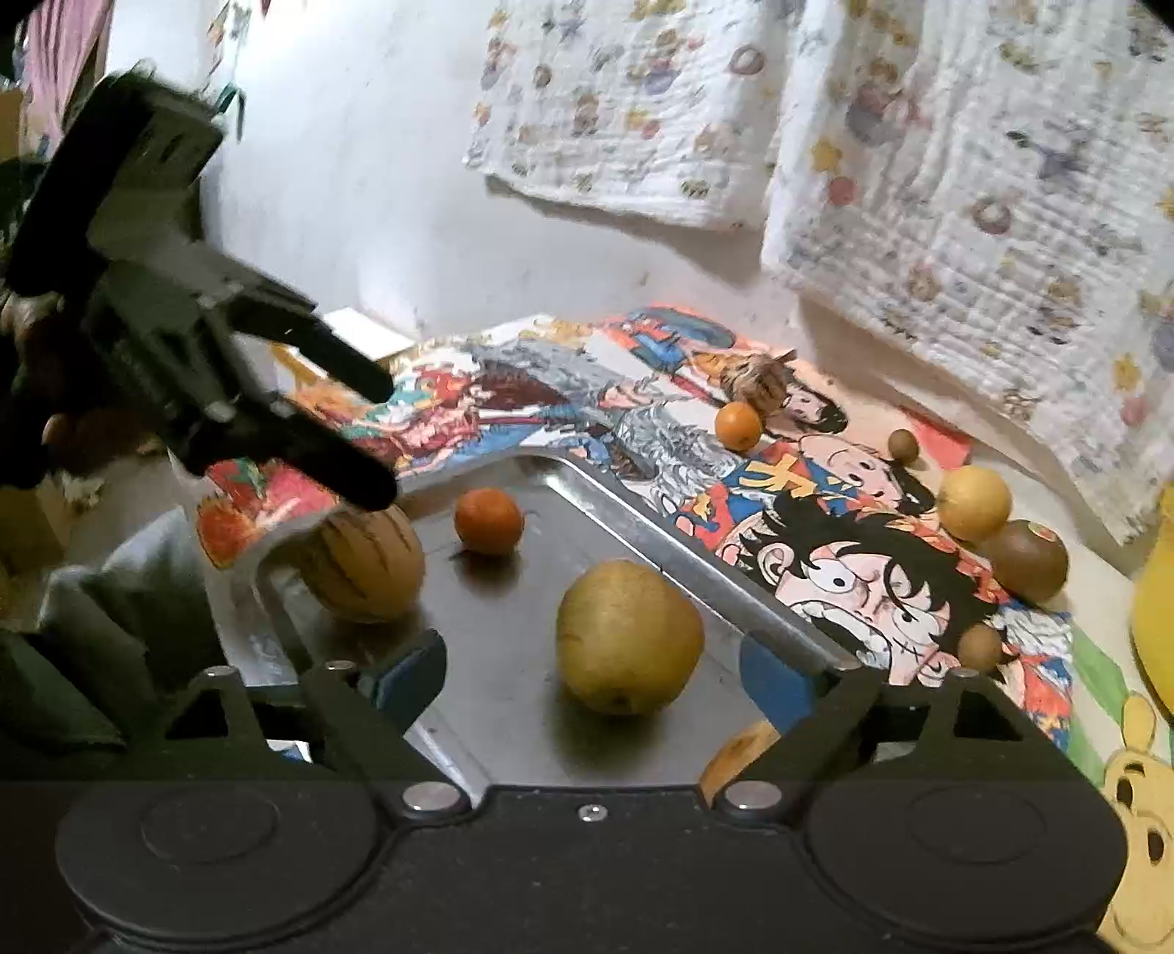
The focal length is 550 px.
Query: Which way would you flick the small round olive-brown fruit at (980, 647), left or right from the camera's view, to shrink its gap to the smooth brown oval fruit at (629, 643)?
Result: left
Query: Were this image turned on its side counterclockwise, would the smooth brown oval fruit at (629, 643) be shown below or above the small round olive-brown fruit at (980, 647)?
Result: below
